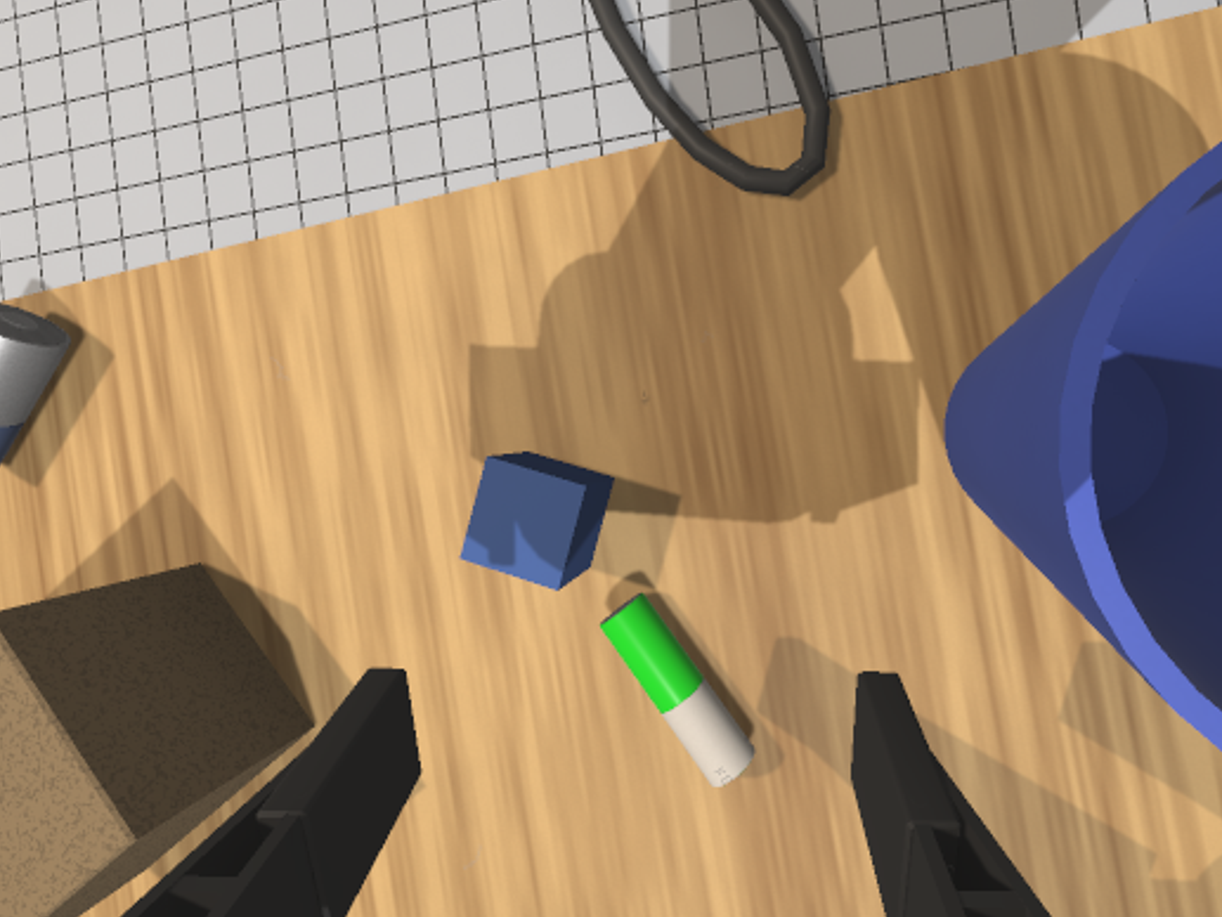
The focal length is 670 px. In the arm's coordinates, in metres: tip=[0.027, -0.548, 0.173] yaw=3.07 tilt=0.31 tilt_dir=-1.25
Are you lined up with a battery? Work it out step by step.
Battery: pixel (679, 691)
Where the gripper would land: (697, 599)
Offset right in the image ≈ -0.003 m
Offset up in the image ≈ -0.019 m
Image right, in the arm's axes = (cos(yaw), sin(yaw)) = (cos(3.07), sin(3.07)) = (-0.997, 0.072)
Image up, in the arm's axes = (-sin(yaw), cos(yaw)) = (-0.072, -0.997)
Move = offset right × image right + offset up × image up = -0.003 × (-0.997, 0.072) + (-0.019) × (-0.072, -0.997) = (0.004, 0.019) m
Goal = tip + move = (0.027, -0.548) + (0.004, 0.019) = (0.031, -0.529) m
Length of the move = √(0.004² + 0.019²) = 0.019 m
Lined up (within 0.02 m)? 0.019 < 0.02, so yes
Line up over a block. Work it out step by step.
Block: pixel (537, 518)
Where the gripper would land: (697, 599)
Offset right in the image ≈ -0.035 m
Offset up in the image ≈ 0.026 m
Image right, in the arm's axes = (cos(yaw), sin(yaw)) = (cos(3.07), sin(3.07)) = (-0.997, 0.072)
Image up, in the arm's axes = (-sin(yaw), cos(yaw)) = (-0.072, -0.997)
Move = offset right × image right + offset up × image up = -0.035 × (-0.997, 0.072) + 0.026 × (-0.072, -0.997) = (0.033, -0.028) m
Goal = tip + move = (0.027, -0.548) + (0.033, -0.028) = (0.060, -0.576) m
Length of the move = √(0.033² + (-0.028)²) = 0.043 m
Already lined up (within 0.02 m)? 0.043 ≥ 0.02, so no
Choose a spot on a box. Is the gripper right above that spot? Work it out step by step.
Box: pixel (86, 755)
Where the gripper would land: (697, 599)
Offset right in the image ≈ -0.129 m
Offset up in the image ≈ -0.025 m
Image right, in the arm's axes = (cos(yaw), sin(yaw)) = (cos(3.07), sin(3.07)) = (-0.997, 0.072)
Image up, in the arm's axes = (-sin(yaw), cos(yaw)) = (-0.072, -0.997)
Move = offset right × image right + offset up × image up = -0.129 × (-0.997, 0.072) + (-0.025) × (-0.072, -0.997) = (0.130, 0.016) m
Goal = tip + move = (0.027, -0.548) + (0.130, 0.016) = (0.157, -0.532) m
Length of the move = √(0.130² + 0.016²) = 0.131 m
Lined up (within 0.02 m)? 0.131 ≥ 0.02, so no
